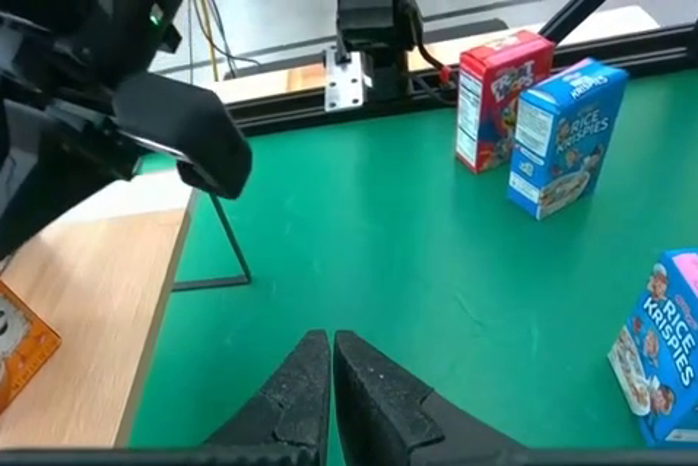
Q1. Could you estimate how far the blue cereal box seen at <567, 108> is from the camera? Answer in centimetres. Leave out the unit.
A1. 36.8

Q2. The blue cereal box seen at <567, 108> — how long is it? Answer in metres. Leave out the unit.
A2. 0.136

